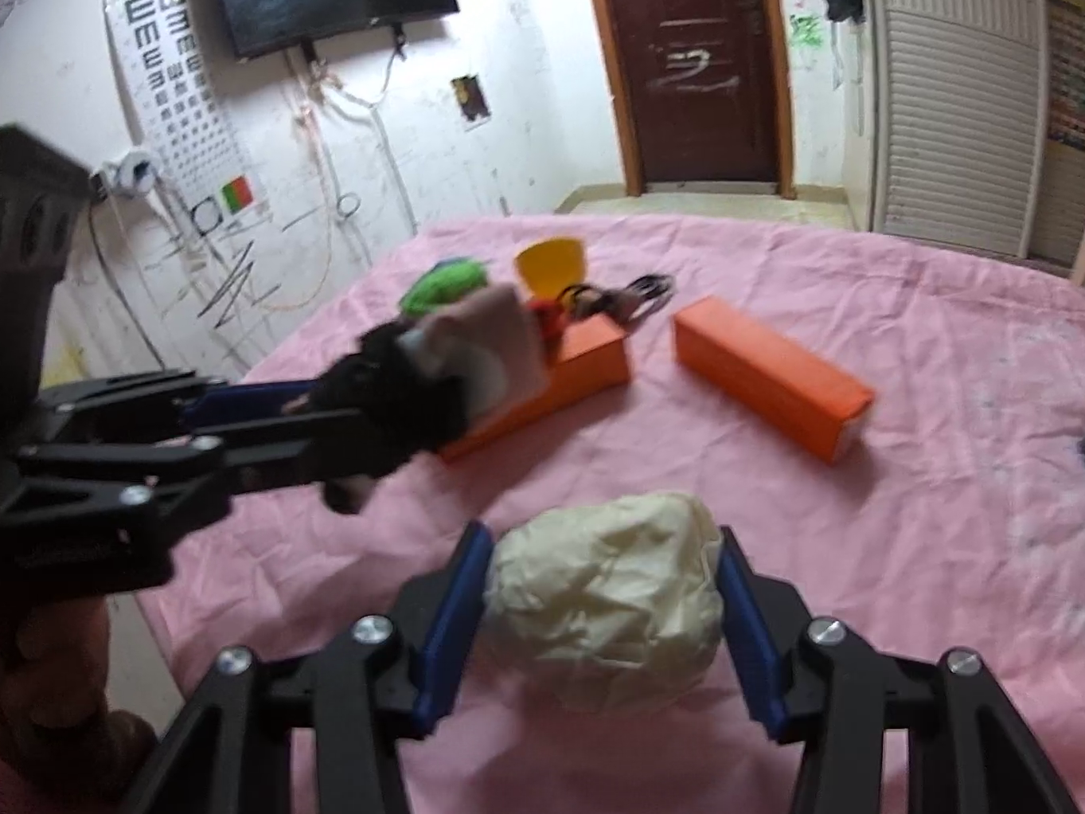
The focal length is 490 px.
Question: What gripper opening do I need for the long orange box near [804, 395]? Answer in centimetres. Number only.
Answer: 3.1

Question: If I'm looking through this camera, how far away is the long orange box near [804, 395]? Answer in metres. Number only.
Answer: 0.160

